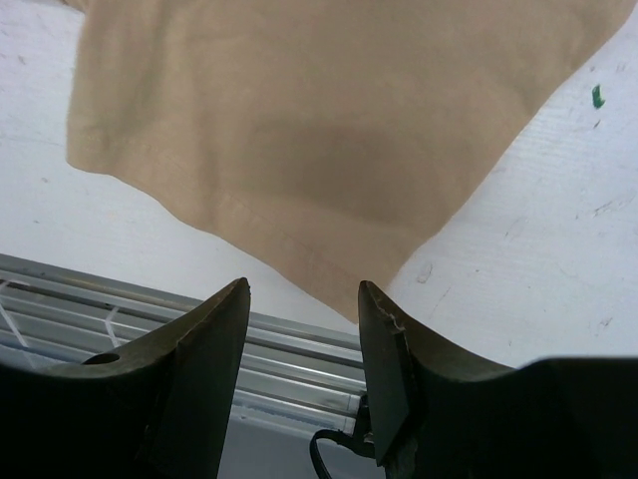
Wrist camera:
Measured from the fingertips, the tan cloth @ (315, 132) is 2.7 inches away.
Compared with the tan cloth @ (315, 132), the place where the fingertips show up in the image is lower.
